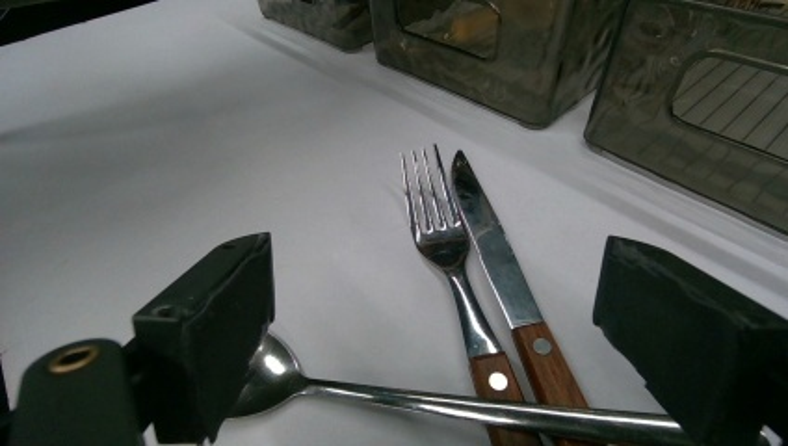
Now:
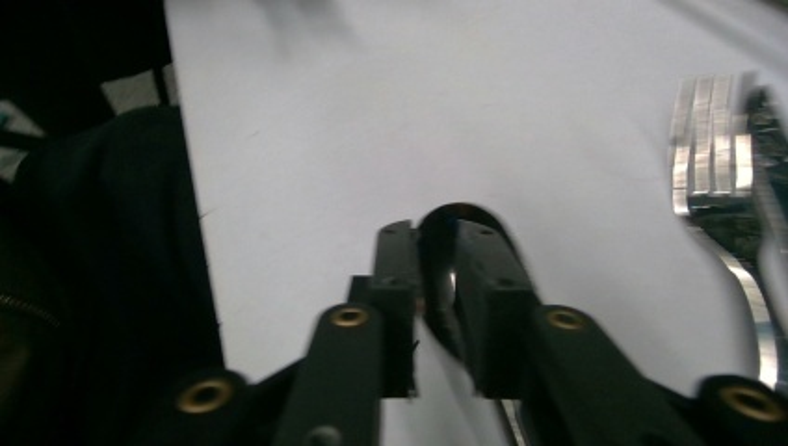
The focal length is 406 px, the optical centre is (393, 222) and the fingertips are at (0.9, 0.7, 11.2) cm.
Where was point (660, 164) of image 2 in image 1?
[404, 215]
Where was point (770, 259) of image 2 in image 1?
[474, 267]
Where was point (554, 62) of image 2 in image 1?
[326, 155]
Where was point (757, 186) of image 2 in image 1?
[463, 217]
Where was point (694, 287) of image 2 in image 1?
[429, 298]
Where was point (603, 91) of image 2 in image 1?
[362, 170]
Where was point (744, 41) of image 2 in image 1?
[453, 123]
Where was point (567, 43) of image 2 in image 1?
[336, 140]
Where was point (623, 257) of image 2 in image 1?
[382, 288]
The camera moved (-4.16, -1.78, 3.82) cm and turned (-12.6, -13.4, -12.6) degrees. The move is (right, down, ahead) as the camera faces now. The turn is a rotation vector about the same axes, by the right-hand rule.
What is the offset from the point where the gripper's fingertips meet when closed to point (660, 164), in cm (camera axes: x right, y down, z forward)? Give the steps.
Match in image 1: (404, 215)
Lens distortion: small
Corrected for the turn = (404, 215) rotated by (12.6, 13.4, 12.6) degrees = (514, 136)
Disparity in x = 514 - 660 = -146 px
Pixels from centre = 514 - 393 = 121 px
Depth = (focal length · move right - pixels from centre · move ahead) / disparity = (406 · (-4.16) - 121 · 3.82) / (-146) = (-1688.96 - 462.22) / (-146) = -2151.18 / (-146) = 14.7 cm
Right of the camera = (x - centre x) · depth / focal length = (660 - 393) · 14.7 / 406 = 9.7 cm
Down from the camera = (y - centre y) · depth / focal length = (164 - 222) · 14.7 / 406 = -2.1 cm
Offset = (right, down, depth) - fingertips = (9.7, -2.1, 14.7) - (0.9, 0.7, 11.2) = (8.8, -2.8, 3.5) cm
Between the fingers? no
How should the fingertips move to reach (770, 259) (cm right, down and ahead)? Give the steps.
Match in image 1: (474, 267)
Lens distortion: small
Corrected for the turn = (474, 267) rotated by (12.6, 13.4, 12.6) degrees = (576, 207)
Disparity in x = 576 - 770 = -194 px
Pixels from centre = 576 - 393 = 183 px
Depth = (focal length · move right - pixels from centre · move ahead) / disparity = (406 · (-4.16) - 183 · 3.82) / (-194) = (-1688.96 - 699.06) / (-194) = -2388.02 / (-194) = 12.3 cm
Right of the camera = (x - centre x) · depth / focal length = (770 - 393) · 12.3 / 406 = 11.4 cm
Down from the camera = (y - centre y) · depth / focal length = (259 - 222) · 12.3 / 406 = 1.1 cm
Offset = (right, down, depth) - fingertips = (11.4, 1.1, 12.3) - (0.9, 0.7, 11.2) = (10.5, 0.4, 1.1) cm
Between the fingers? no
